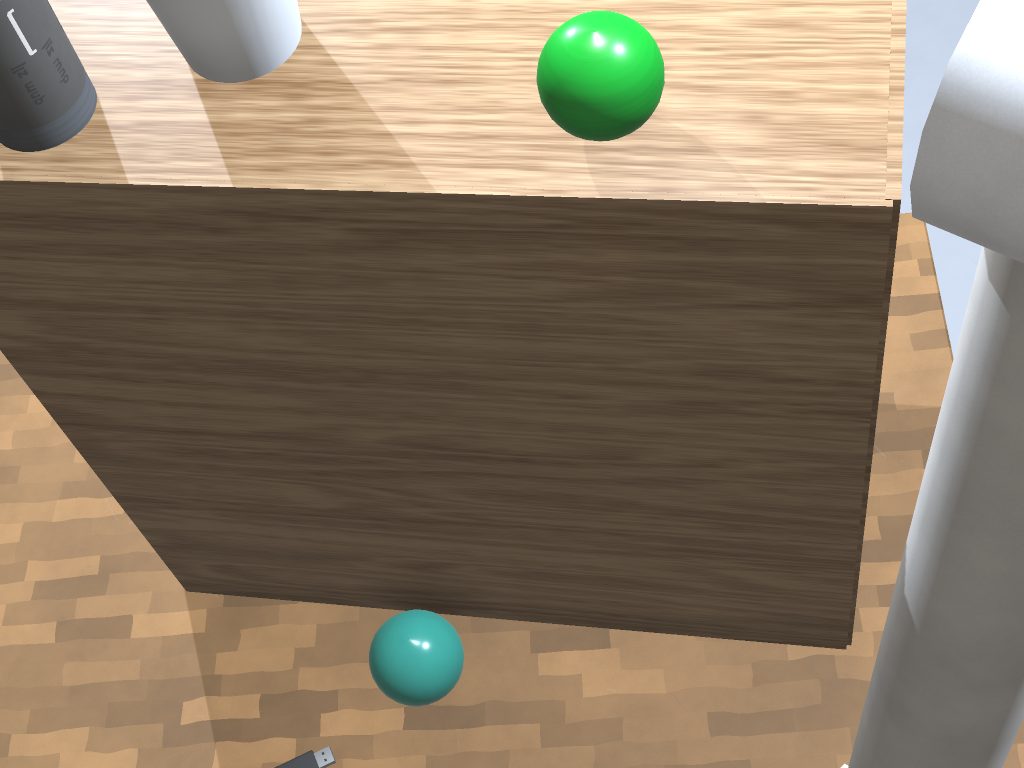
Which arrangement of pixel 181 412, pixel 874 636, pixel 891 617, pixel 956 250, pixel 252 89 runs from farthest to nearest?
pixel 956 250 → pixel 874 636 → pixel 181 412 → pixel 252 89 → pixel 891 617

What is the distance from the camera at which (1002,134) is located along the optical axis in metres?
0.401

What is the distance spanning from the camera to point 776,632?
3.411 feet

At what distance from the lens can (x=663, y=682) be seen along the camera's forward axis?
1053 millimetres

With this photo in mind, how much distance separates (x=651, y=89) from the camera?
0.650 meters

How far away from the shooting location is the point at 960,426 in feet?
1.668

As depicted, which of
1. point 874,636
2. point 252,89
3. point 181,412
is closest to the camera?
point 252,89

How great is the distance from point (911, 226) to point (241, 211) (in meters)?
0.689

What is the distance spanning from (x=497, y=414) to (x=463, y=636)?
0.301 m

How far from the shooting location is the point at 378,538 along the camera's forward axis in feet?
3.313

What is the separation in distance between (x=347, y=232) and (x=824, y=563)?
396mm

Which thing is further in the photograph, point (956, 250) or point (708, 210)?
point (956, 250)

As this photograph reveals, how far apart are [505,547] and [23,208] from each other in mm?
394

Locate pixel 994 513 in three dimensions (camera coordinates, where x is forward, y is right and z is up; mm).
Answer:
(517, 166, -45)

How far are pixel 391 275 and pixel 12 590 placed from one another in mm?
579

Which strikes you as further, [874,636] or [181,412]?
[874,636]

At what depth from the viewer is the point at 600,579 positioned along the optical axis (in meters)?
1.010

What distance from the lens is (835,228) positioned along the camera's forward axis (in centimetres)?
65.9

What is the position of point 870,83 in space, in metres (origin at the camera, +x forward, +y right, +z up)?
(0.680, 0.162, 0.136)

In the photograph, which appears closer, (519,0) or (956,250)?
(519,0)

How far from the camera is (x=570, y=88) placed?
0.644m

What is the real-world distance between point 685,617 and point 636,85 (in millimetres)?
497

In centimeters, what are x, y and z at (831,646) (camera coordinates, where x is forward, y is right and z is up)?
(104.5, 22.2, -18.2)
